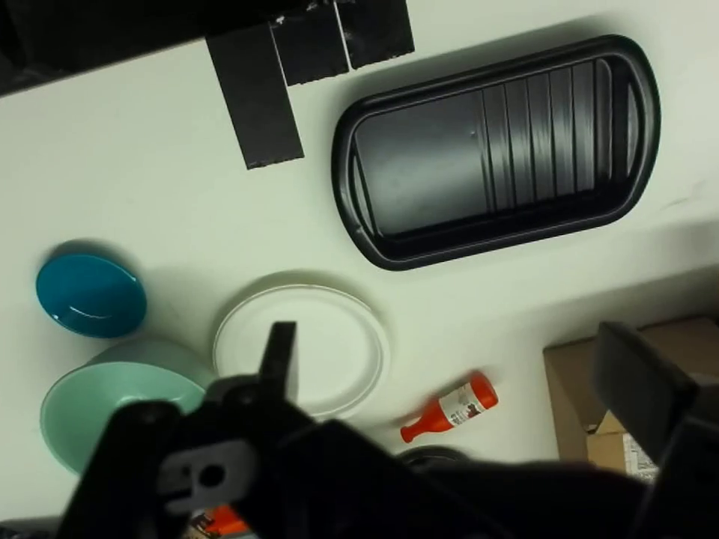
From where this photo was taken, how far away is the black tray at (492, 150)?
around 45.8 cm

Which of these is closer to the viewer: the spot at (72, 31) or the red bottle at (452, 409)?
the red bottle at (452, 409)

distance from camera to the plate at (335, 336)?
around 54.4 cm

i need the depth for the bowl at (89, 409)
around 52.1 cm

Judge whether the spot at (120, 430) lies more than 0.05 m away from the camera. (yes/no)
yes

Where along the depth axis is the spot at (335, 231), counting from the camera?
around 49.3 cm

